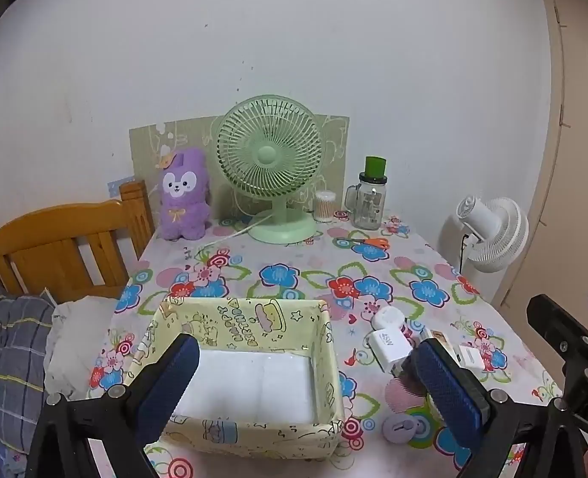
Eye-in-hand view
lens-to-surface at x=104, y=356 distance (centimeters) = 29.7
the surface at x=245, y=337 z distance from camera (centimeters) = 30.5
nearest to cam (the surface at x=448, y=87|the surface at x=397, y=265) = surface at x=397, y=265
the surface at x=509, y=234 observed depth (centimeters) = 64.4
